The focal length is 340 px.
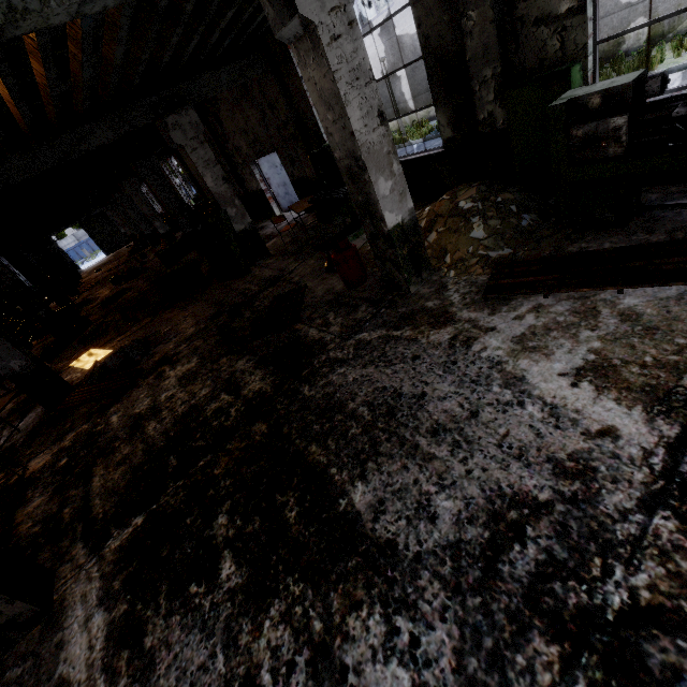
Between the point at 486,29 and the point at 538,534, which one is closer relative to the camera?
the point at 538,534

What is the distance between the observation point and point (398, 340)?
4.42 metres

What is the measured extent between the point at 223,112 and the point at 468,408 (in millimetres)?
13789

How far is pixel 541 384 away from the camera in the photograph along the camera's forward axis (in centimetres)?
307

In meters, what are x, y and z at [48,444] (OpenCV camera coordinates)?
(-5.45, 1.88, 6.36)

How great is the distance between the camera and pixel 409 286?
16.8 feet

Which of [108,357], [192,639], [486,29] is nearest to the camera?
[192,639]

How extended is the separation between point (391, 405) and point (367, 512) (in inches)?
44.5

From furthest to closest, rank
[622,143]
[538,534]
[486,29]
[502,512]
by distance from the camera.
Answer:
[486,29] → [622,143] → [502,512] → [538,534]

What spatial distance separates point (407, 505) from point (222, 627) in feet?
5.46

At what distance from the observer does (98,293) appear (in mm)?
18531

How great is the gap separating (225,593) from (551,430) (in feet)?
9.58

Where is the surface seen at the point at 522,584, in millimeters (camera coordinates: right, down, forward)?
(1077, 1452, 2070)

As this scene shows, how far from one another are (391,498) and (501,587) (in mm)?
953

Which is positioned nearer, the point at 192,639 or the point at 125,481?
the point at 192,639

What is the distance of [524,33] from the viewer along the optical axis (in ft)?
16.1

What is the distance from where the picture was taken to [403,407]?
353cm

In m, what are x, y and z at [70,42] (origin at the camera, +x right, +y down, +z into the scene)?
(-3.68, -4.05, 4.62)

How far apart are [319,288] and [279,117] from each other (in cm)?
667

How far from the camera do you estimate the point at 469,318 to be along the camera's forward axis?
4.19 meters

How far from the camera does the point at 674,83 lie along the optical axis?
7.65m

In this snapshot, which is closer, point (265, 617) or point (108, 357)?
point (265, 617)

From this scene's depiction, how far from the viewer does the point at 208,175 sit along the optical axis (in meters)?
8.55
